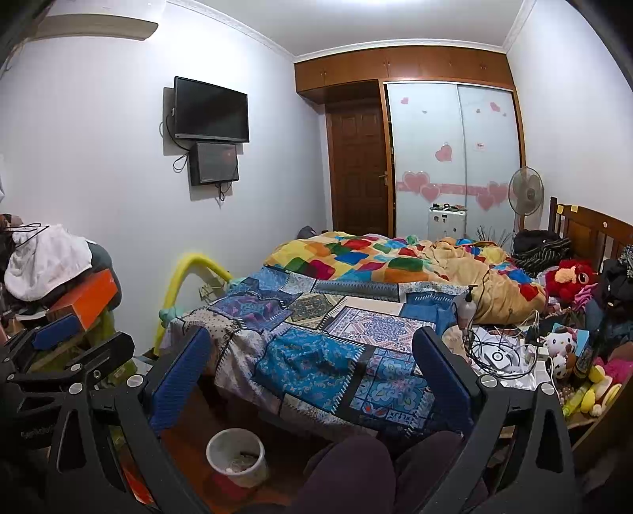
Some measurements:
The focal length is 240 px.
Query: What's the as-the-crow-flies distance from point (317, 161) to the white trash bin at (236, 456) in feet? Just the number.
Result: 10.6
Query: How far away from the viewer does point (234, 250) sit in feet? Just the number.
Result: 6.0
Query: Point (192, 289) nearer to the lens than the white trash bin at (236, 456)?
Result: No.
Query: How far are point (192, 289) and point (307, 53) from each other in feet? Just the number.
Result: 9.3
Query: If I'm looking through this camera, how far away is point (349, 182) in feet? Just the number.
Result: 10.4
